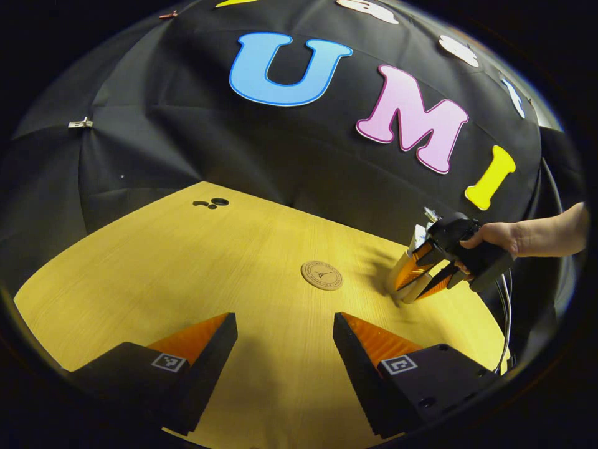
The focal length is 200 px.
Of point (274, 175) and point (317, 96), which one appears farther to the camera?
point (274, 175)

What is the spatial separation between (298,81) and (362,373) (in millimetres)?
602

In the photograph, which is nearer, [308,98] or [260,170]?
[308,98]

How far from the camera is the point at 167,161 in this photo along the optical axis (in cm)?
48.6

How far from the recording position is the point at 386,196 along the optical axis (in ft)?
1.956

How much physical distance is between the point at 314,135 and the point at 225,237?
379 mm

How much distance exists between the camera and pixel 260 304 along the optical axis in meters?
0.264

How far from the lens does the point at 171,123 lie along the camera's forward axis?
0.422 meters

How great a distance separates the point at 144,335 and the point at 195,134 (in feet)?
1.851

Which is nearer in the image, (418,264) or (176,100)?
(418,264)

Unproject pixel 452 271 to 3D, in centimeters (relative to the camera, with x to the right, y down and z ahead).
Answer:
(28.4, 9.5, 27.8)

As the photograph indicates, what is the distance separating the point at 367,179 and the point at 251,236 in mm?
390

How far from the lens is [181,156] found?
1.651ft

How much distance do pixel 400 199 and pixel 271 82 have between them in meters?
0.556

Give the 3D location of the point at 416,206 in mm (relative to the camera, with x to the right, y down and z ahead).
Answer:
(406, -74, 603)

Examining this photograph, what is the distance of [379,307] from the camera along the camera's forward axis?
0.326m

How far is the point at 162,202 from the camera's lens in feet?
1.383

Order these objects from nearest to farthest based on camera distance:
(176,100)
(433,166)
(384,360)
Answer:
(384,360)
(176,100)
(433,166)

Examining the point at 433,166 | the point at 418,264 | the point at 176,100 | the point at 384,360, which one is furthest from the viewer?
the point at 433,166

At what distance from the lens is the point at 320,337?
0.779ft

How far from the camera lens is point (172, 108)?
1.303 ft

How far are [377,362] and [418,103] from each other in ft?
2.199

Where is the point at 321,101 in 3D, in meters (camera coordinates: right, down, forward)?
(0.065, -0.369, 0.433)
